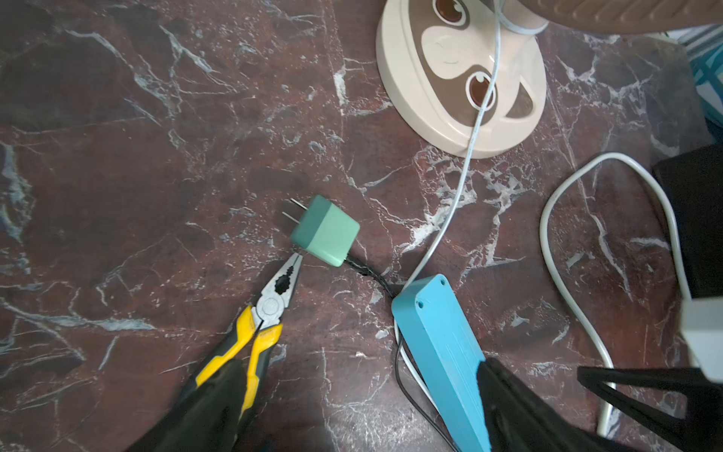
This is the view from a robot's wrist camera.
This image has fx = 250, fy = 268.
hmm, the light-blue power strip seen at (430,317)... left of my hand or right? Confirmed: right.
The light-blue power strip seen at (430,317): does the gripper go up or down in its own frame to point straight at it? Move the gripper down.
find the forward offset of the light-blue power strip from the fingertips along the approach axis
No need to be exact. That'd be 9 cm.
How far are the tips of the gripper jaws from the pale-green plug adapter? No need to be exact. Something like 12 cm.
